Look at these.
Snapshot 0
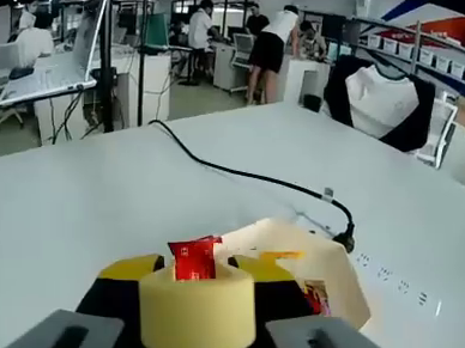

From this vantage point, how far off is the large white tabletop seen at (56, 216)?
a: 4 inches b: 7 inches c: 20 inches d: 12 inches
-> d
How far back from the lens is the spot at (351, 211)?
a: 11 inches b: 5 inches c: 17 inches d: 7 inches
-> c
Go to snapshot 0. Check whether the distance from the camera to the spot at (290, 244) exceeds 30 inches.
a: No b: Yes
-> a
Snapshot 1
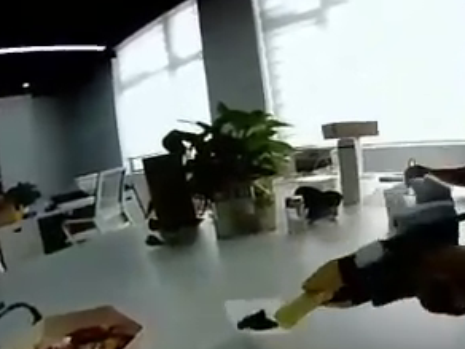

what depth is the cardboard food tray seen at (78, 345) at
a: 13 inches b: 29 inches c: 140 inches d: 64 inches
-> a
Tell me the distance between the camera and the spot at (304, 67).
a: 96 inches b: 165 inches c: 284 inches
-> a
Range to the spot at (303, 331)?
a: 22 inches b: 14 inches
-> b
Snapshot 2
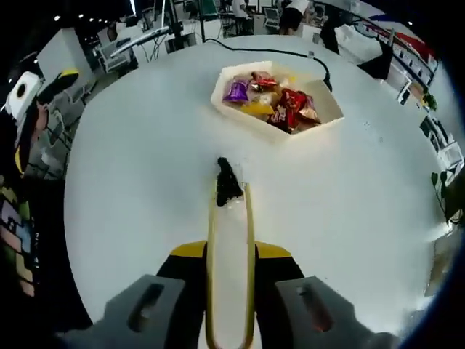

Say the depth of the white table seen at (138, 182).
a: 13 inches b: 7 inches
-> b
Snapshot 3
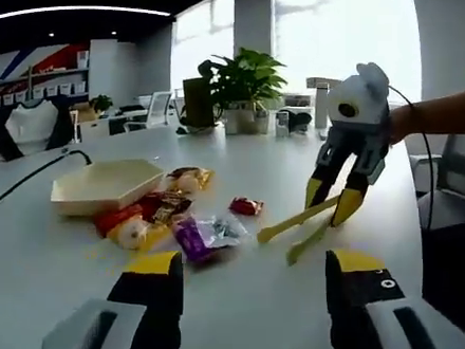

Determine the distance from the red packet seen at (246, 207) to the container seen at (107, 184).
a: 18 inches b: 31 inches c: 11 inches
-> c
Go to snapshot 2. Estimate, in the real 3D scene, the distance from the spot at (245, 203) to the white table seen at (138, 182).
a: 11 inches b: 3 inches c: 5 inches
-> c
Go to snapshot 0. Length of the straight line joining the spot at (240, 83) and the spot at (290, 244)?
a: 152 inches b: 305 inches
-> a
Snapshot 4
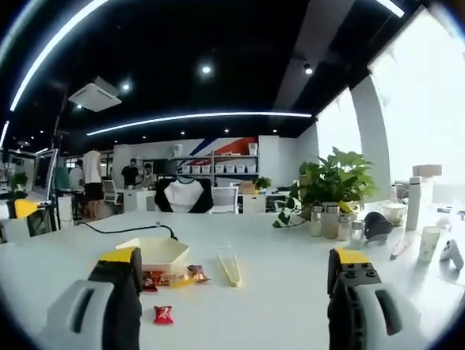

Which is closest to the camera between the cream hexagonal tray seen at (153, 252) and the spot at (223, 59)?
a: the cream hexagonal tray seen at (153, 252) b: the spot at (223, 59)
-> a
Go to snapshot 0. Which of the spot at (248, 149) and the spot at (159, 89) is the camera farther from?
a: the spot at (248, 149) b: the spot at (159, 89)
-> b
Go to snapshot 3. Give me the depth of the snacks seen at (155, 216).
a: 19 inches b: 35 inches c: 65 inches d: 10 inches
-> d
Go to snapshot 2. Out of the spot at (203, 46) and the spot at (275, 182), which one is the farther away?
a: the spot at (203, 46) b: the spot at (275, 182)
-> a
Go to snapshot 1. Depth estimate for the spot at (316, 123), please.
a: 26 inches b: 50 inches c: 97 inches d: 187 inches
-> c
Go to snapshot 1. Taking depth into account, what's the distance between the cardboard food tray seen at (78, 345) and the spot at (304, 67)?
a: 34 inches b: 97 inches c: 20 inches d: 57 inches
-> b
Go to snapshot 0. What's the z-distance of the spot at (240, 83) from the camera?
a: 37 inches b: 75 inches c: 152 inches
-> c
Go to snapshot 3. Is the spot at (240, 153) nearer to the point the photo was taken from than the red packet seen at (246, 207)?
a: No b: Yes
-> a
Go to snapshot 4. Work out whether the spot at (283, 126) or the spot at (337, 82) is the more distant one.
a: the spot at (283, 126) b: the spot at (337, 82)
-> a
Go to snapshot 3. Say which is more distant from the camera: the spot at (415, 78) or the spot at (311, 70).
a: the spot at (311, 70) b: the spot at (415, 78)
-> a
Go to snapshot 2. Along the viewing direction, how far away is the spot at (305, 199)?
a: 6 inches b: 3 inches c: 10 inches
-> a
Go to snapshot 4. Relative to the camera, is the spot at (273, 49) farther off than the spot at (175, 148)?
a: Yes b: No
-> b
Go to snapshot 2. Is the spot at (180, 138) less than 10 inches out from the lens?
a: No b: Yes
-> b
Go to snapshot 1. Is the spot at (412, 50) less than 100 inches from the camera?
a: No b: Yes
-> b
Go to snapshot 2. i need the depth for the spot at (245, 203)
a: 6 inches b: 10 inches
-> a
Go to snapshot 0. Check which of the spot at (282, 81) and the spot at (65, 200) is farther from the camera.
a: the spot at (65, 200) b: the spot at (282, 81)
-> b
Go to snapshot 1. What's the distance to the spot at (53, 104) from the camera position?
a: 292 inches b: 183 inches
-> b
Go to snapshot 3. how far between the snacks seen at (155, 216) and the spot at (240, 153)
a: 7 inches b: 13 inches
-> b
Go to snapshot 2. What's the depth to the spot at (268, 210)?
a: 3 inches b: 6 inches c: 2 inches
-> b
